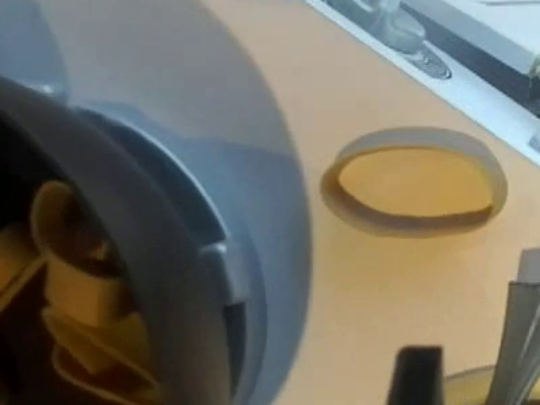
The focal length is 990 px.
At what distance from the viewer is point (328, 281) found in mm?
304

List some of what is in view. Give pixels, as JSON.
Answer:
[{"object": "tan ring", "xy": [415, 184]}, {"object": "silver spoon", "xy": [531, 353]}]

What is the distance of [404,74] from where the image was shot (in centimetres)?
28.3

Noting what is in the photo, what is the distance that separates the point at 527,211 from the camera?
0.272 metres

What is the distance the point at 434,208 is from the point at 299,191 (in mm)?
43

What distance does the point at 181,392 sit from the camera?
0.759 ft

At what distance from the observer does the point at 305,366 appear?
1.028ft

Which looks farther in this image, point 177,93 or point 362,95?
point 177,93

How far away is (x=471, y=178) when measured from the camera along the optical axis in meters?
0.276

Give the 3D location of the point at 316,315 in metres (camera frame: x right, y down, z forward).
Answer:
(0.014, 0.035, 0.308)

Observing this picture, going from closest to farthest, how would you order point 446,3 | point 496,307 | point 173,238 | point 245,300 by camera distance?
point 173,238 < point 496,307 < point 245,300 < point 446,3

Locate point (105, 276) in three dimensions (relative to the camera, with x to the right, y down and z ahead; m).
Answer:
(-0.040, 0.019, 0.267)

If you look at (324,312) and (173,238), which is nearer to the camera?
(173,238)

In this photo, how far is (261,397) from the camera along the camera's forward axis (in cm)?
32.2

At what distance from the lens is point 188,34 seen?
31.2 centimetres

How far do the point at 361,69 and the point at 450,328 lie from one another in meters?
0.080

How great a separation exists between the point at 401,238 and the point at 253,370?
0.070 meters

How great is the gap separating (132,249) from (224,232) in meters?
0.077
